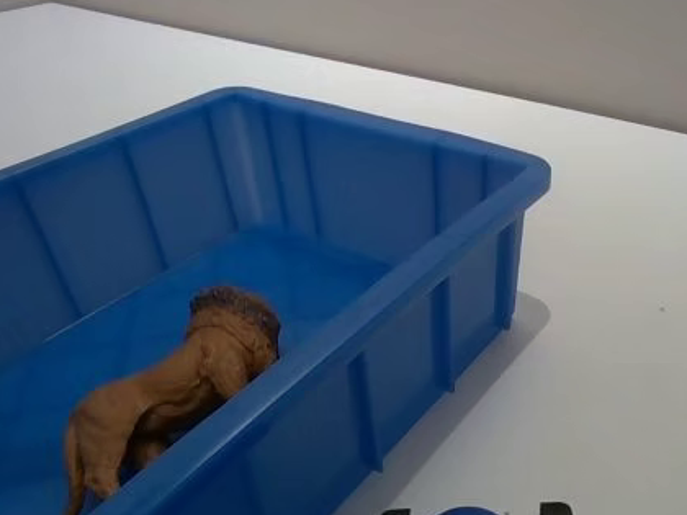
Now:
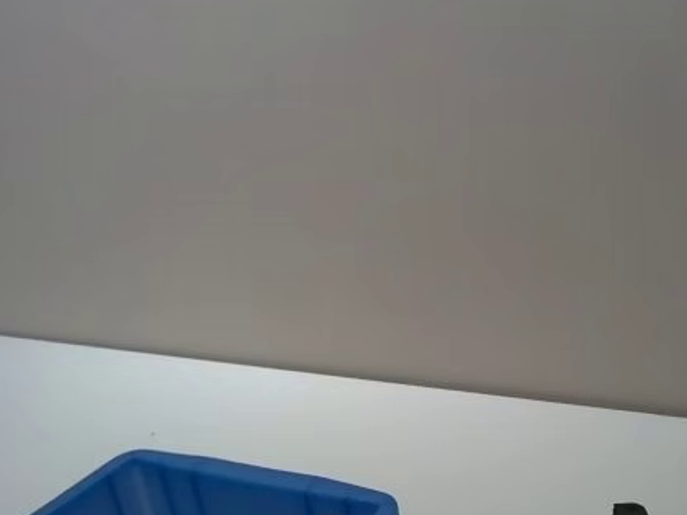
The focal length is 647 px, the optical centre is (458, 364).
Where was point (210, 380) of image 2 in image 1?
[324, 78]
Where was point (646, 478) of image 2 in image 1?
out of view
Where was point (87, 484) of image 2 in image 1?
[181, 111]
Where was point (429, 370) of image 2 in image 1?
[579, 90]
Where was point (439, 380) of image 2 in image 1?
[588, 104]
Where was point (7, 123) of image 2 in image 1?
out of view
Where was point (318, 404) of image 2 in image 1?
[443, 113]
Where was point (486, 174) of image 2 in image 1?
out of view
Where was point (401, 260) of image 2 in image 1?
out of view
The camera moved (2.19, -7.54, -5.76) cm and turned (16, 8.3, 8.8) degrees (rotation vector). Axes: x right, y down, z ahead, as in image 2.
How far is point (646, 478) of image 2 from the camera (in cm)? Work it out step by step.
In image 1: out of view, so can't triangulate
Estimated depth: about 45.0 cm
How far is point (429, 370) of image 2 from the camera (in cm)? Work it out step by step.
In image 1: (579, 90)
Lens distortion: small
Corrected for the turn = (579, 90) rotated by (-16, -8.3, -8.8) degrees = (452, 280)
Shift in y = 280 - 370 = -90 px
Pixels from centre = 280 - 364 = -84 px
Depth = (focal length * move down - pixels from centre * move ahead) / shift = (647 * (-7.54) - (-84) * (-5.76)) / (-90) = (-4878.38 - 483.84) / (-90) = -5362.22 / (-90) = 59.6 cm
